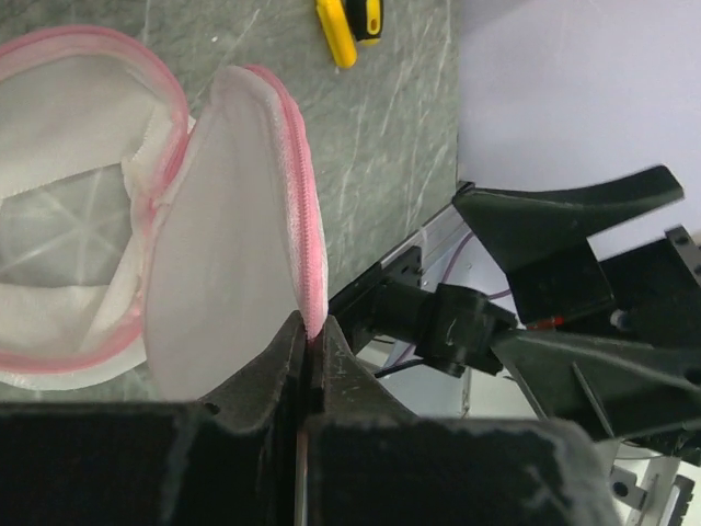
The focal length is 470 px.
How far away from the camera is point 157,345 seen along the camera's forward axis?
0.230m

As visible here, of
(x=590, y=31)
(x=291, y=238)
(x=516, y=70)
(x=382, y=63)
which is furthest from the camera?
(x=516, y=70)

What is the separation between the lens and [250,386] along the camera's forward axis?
8.6 centimetres

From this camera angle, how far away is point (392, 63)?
0.482 meters

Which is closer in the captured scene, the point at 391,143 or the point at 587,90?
the point at 391,143

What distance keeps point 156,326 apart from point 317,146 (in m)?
0.235

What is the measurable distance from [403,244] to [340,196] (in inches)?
6.06

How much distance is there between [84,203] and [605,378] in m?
0.275

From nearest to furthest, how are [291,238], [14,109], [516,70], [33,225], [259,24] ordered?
[291,238] < [14,109] < [33,225] < [259,24] < [516,70]

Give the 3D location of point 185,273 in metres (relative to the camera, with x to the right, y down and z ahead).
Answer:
(-0.078, 0.005, 0.220)

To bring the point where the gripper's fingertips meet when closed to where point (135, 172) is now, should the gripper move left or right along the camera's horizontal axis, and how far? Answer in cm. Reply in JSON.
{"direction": "left", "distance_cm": 11.2}

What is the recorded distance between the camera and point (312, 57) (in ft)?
1.260

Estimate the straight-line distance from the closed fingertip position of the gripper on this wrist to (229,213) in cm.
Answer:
7.2

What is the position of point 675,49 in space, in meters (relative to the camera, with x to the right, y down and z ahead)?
(0.354, -0.232, 0.523)

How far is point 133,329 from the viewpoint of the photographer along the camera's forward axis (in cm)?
27.3

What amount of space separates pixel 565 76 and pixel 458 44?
0.139m

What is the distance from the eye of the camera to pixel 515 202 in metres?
0.241

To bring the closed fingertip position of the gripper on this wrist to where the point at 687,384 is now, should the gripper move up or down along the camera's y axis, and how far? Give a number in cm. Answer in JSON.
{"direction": "down", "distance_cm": 2.9}

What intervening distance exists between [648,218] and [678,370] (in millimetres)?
504

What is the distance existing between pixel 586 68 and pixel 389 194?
0.957 ft

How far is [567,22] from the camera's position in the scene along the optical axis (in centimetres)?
56.7

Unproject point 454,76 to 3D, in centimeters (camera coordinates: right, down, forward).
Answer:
(13.1, -23.7, 60.5)

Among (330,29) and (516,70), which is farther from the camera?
(516,70)

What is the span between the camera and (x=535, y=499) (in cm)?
3.1

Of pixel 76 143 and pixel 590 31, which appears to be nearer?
pixel 76 143

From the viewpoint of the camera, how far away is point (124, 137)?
0.844 feet

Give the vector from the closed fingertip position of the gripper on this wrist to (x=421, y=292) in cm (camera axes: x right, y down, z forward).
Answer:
(8.8, 1.3, 37.1)
